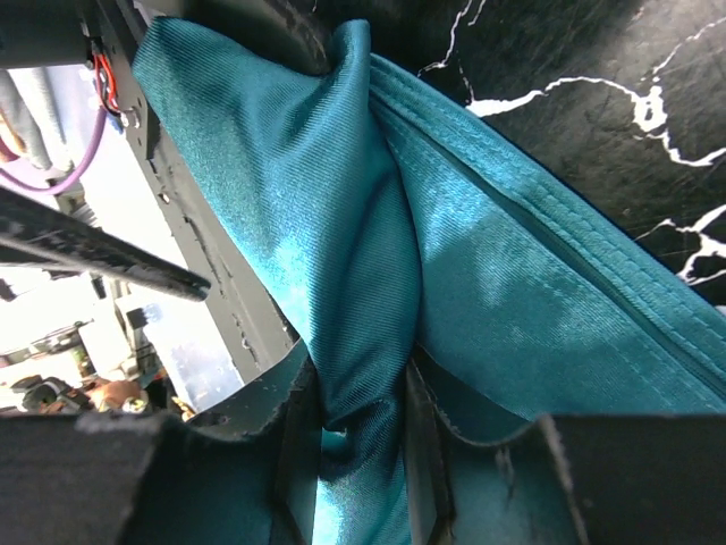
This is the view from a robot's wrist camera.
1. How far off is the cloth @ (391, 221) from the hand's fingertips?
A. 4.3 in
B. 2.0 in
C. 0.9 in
B.
